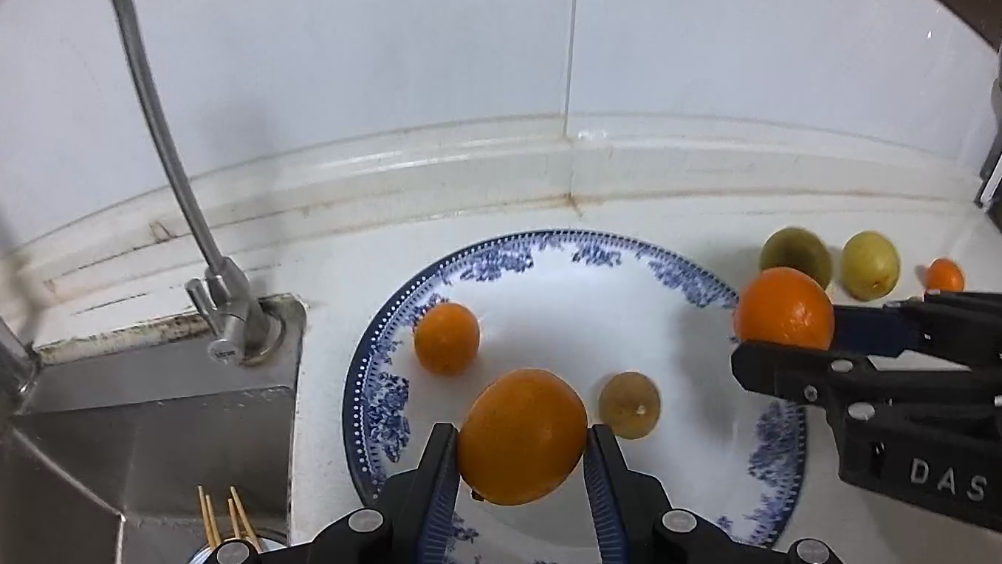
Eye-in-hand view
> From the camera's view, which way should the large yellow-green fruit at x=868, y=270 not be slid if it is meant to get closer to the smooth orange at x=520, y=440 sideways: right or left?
Right.
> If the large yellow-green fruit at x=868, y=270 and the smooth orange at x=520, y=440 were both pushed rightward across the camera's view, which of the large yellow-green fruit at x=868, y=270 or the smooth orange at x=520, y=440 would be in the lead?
The large yellow-green fruit.
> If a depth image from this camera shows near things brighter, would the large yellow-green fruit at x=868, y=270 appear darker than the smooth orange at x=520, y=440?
Yes.
